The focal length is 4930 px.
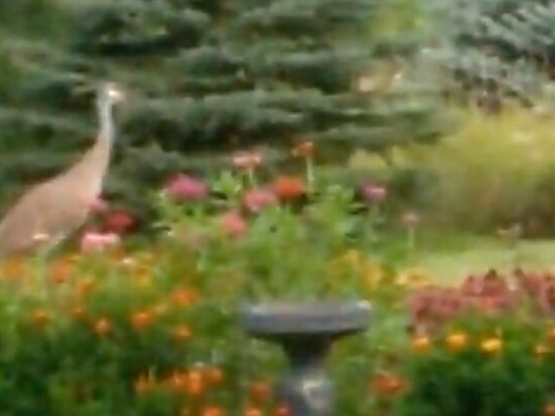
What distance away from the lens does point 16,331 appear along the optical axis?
18445mm

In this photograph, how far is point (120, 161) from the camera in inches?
1458

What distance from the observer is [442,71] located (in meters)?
48.0

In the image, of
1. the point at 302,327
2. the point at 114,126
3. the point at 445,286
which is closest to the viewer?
the point at 302,327

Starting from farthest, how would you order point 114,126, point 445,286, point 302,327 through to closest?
1. point 114,126
2. point 445,286
3. point 302,327

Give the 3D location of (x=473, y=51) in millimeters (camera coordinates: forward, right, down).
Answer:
(48341, 1916, -1537)

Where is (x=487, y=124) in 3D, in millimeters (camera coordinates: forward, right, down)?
(40098, 1705, -679)

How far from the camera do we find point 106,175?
119 ft

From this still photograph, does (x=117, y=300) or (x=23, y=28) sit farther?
(x=23, y=28)

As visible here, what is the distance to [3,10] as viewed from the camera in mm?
40978

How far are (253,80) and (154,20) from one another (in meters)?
0.88

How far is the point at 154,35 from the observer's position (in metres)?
37.9

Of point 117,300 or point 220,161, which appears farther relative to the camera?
point 220,161

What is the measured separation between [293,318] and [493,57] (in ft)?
102

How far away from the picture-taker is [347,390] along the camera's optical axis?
1905 cm

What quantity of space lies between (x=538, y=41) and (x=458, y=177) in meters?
9.33

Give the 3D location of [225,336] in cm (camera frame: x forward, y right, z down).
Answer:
(1856, -20, 48)

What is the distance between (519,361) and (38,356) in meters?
1.98

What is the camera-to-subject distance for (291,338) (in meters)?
17.8

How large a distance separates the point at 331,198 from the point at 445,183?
59.7ft

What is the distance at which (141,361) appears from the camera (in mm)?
18296

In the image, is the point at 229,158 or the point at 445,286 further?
the point at 229,158

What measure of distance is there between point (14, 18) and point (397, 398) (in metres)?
23.2
